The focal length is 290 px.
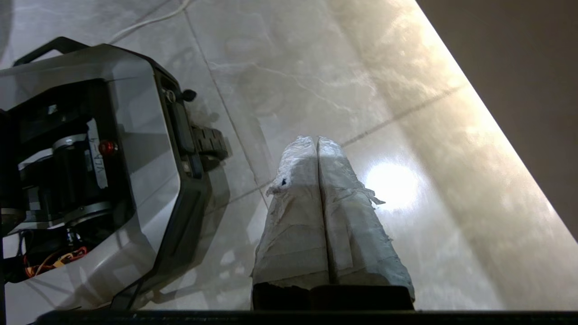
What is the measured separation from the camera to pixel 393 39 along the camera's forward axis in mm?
638

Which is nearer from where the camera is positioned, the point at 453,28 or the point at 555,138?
the point at 555,138

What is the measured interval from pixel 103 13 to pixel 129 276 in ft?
2.570

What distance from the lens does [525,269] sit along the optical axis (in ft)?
1.730

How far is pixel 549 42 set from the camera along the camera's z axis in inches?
10.34

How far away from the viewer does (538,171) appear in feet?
1.148

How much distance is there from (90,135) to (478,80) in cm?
61.6

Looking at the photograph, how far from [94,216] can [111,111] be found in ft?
0.664

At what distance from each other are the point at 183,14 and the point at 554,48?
797mm

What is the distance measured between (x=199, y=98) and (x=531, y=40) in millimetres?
653

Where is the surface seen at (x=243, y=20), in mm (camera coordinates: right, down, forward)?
(-121, -362, 734)

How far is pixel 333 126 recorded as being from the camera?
646 millimetres

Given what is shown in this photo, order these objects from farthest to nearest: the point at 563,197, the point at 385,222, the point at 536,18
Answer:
the point at 385,222 > the point at 563,197 > the point at 536,18

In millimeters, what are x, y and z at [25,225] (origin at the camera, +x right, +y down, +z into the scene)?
(-499, 116, 542)

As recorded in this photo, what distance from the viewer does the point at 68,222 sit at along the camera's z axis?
54.0cm

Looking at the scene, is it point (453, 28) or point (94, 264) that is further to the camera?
point (94, 264)

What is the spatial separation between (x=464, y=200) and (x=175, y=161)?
0.534 m

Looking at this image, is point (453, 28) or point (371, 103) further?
point (371, 103)

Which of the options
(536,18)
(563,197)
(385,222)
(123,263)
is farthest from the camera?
(385,222)

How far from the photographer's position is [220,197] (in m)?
0.691

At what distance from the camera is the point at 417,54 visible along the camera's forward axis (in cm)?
62.1

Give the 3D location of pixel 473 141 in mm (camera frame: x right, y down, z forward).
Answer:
(361, -44, 574)

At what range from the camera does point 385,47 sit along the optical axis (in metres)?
0.640
